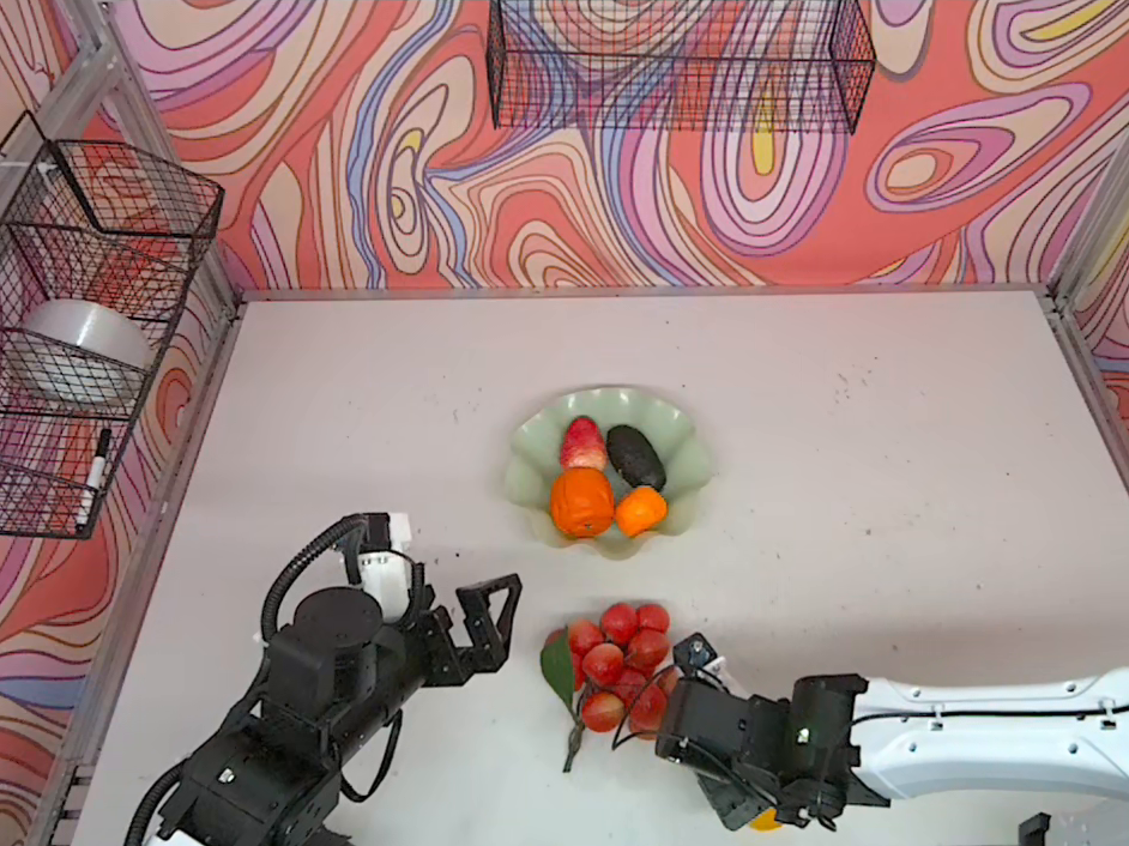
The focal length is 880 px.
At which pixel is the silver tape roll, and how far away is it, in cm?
(73, 337), 75.7 cm
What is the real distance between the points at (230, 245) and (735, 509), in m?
0.767
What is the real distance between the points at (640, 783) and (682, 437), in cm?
37.1
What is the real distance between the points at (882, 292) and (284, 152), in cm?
84.5
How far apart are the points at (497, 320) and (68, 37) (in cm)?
59.7
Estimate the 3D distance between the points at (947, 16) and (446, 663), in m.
0.866
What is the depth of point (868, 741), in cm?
55.3
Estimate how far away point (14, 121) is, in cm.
79.0
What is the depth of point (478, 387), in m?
1.126
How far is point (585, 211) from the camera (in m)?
1.182
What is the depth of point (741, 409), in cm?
110.5
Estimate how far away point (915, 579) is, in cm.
96.4
